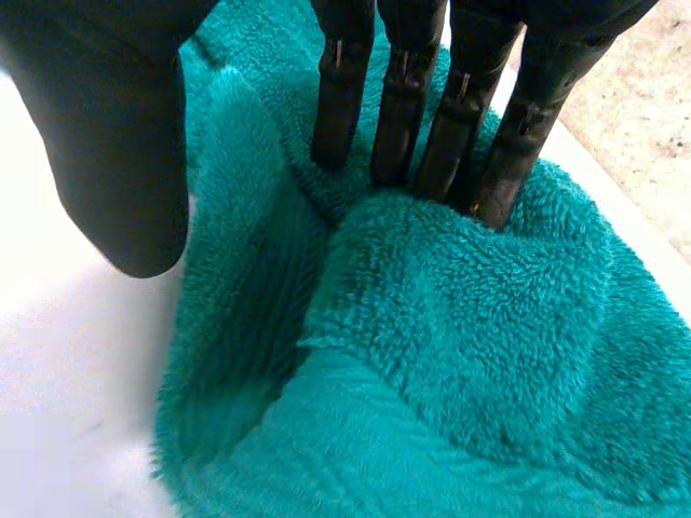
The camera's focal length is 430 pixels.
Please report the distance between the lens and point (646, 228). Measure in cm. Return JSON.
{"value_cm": 50.4}

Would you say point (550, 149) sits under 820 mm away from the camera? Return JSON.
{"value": true}

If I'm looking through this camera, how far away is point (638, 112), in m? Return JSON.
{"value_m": 0.522}

